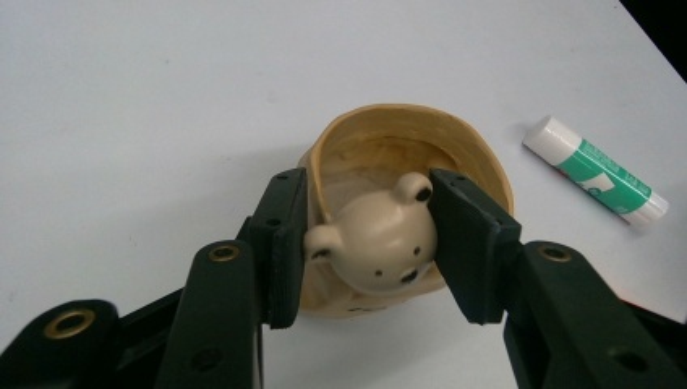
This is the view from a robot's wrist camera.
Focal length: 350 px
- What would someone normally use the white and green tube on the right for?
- It looks like a glue stick, which is used for sticking paper and other light materials together.
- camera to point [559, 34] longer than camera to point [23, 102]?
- Yep
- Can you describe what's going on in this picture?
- A black two-fingered gripper is positioned around a small beige bear head figure at a tan, round, cup-like container. The container sits on a white surface. A white and green glue stick lies off to the right.
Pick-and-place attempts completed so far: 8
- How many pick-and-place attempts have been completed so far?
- 8 attempts
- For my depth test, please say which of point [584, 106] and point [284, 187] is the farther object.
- Point [584, 106]
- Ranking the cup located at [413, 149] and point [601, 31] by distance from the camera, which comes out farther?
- Point [601, 31]
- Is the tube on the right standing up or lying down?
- Lying on its side
